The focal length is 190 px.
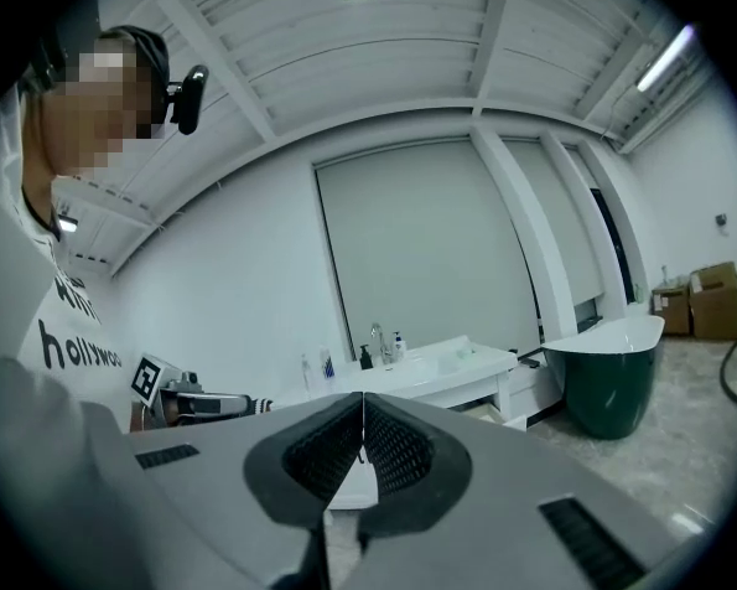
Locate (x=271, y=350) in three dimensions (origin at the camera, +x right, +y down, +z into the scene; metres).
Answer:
(-0.684, 0.388, 1.202)

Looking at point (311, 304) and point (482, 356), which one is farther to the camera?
point (311, 304)

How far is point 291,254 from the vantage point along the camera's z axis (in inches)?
49.26

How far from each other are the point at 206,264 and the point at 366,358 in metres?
1.63

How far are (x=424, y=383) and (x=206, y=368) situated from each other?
1808 millimetres

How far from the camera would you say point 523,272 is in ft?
4.06

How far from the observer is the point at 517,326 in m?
1.21

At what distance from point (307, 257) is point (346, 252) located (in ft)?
0.97

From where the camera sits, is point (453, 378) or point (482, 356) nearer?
point (453, 378)

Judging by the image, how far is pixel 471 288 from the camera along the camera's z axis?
1.27 metres

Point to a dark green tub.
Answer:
(612, 378)

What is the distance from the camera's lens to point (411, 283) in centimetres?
131.7

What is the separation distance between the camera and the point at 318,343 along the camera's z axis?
3.800ft

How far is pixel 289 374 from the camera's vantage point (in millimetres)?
1167

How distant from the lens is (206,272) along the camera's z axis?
1.36 metres

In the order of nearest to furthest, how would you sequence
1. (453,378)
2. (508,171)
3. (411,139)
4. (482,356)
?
(453,378) → (482,356) → (508,171) → (411,139)

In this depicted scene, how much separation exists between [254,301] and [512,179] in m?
2.22

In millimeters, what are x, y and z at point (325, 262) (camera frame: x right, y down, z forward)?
(-292, -222, 1230)
